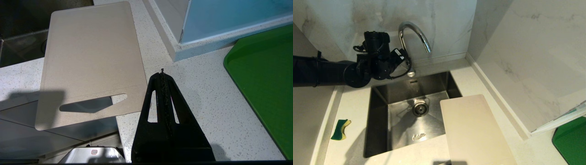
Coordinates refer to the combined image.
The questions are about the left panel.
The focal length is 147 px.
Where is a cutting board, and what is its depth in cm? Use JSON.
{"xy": [91, 57], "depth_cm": 38.9}
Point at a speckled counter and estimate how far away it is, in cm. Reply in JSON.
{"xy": [201, 96], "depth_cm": 33.6}
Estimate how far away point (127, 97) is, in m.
0.334
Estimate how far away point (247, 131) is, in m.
0.298
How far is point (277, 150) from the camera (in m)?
0.282
